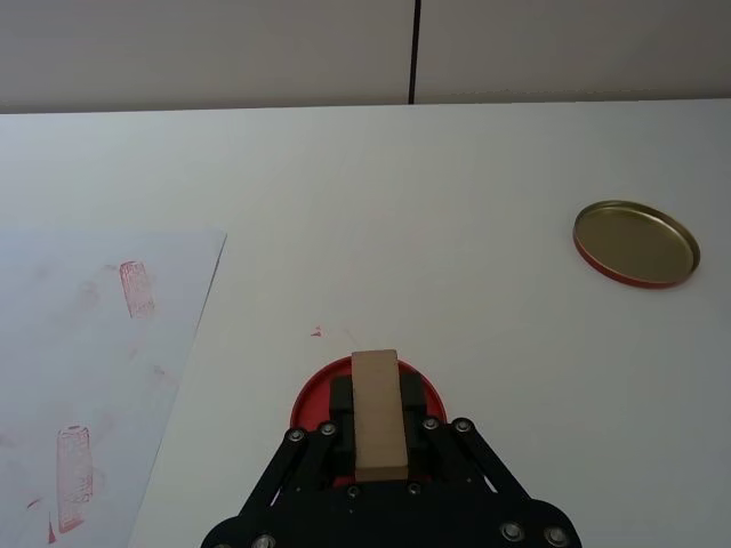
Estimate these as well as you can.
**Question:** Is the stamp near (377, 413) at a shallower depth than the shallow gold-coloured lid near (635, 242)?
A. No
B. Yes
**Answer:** B. Yes

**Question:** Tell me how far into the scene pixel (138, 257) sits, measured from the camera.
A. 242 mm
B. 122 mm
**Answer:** A. 242 mm

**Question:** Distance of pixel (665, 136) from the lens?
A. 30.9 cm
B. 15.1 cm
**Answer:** A. 30.9 cm

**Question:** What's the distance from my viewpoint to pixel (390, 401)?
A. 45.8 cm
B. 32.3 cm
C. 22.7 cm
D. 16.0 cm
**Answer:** D. 16.0 cm

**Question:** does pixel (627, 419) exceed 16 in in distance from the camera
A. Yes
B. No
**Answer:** B. No

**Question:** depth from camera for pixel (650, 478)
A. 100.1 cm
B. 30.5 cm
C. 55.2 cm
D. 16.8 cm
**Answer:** D. 16.8 cm

